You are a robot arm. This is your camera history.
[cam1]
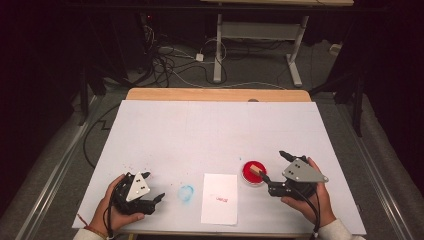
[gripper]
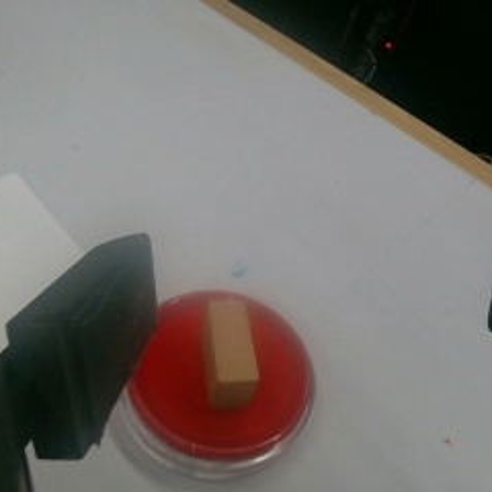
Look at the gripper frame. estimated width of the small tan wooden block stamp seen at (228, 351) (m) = 0.02
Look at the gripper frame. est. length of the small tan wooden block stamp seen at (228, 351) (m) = 0.04
